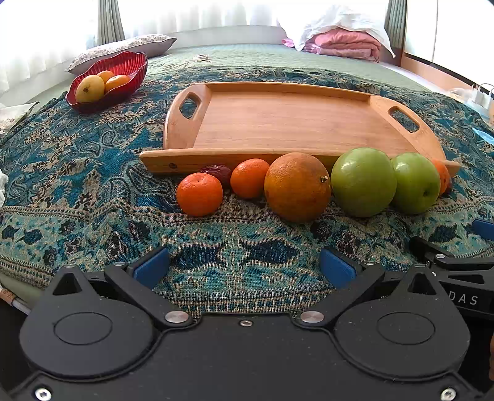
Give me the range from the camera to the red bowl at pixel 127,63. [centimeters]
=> About 47.8 cm
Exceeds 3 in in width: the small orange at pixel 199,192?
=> Nope
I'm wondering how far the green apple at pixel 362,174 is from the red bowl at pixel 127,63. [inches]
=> About 24.0 in
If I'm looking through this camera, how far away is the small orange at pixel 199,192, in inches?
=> About 6.4 in
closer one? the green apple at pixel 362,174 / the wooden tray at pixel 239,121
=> The green apple
